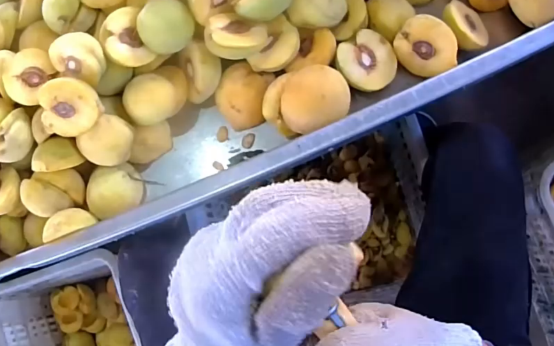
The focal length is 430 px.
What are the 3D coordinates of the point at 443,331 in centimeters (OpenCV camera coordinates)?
(10.4, 9.5, 23.6)

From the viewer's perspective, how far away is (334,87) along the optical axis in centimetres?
43.2

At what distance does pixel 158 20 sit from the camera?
40.7cm

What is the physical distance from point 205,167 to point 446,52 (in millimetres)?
298

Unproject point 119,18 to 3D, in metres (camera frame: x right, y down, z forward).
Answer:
(-0.163, -0.166, 0.414)

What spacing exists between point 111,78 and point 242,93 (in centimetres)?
15.2

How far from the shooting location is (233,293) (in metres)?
0.192

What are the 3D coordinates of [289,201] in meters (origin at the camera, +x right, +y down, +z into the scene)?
(0.006, 0.013, 0.203)

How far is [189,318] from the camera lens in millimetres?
207

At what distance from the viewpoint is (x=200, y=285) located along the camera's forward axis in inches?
7.82

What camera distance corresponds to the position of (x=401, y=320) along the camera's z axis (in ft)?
0.730

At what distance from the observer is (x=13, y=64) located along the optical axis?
41.7 cm

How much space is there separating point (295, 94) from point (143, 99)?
0.162m

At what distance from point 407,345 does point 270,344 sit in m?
0.077

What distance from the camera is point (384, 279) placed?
0.765 meters

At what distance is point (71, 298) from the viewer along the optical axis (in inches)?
31.79
